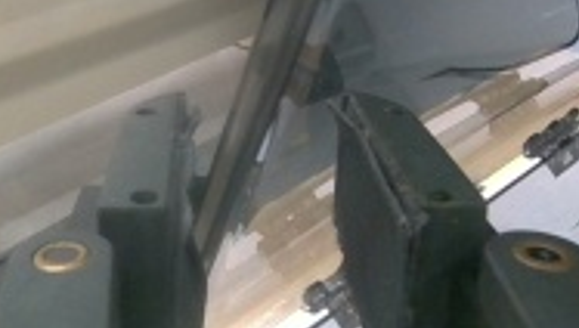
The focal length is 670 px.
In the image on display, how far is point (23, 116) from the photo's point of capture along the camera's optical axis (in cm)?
136.7

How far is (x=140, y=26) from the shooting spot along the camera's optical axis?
1.487 metres

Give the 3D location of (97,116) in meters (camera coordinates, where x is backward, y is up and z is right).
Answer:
(-1.950, 0.143, -0.574)

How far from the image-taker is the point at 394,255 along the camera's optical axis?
0.267 feet

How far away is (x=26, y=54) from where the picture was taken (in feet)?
4.319

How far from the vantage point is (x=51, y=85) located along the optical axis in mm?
1386

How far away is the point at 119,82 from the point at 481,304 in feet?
4.941

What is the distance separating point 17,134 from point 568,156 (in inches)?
51.80

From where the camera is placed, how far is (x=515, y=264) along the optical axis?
0.071m

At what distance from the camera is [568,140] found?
9.52 inches

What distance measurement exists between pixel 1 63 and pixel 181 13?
44.6 cm

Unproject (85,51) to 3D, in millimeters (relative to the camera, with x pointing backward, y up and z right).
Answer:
(-1411, 246, -446)

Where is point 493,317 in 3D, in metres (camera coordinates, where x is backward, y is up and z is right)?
(-0.070, -0.015, 0.019)

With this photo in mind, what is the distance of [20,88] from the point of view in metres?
1.334

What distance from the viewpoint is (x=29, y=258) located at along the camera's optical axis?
2.72 inches
